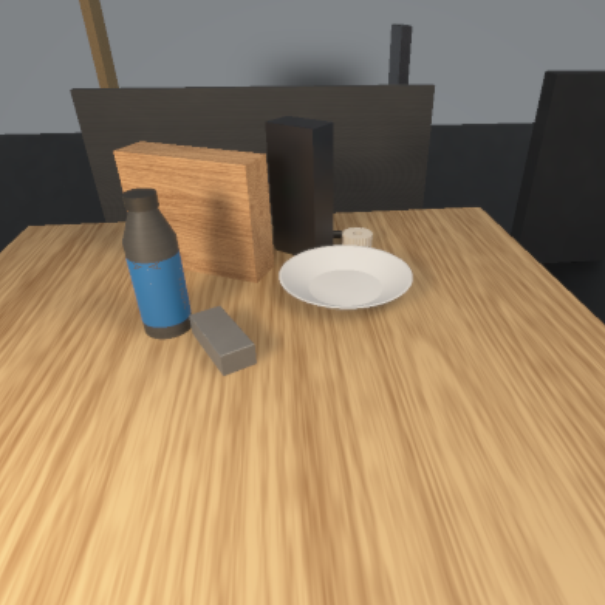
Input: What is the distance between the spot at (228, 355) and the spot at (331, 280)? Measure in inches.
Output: 7.8
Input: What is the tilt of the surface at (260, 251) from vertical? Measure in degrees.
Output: 1
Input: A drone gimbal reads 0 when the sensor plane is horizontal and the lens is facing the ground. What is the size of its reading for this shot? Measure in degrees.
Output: 59
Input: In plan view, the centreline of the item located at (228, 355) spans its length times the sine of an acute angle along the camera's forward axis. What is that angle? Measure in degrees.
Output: 60
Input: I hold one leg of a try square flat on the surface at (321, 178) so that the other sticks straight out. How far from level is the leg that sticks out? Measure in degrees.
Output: 0
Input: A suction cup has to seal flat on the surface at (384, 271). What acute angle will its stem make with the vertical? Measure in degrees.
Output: 29
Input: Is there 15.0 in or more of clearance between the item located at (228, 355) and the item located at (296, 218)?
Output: No.
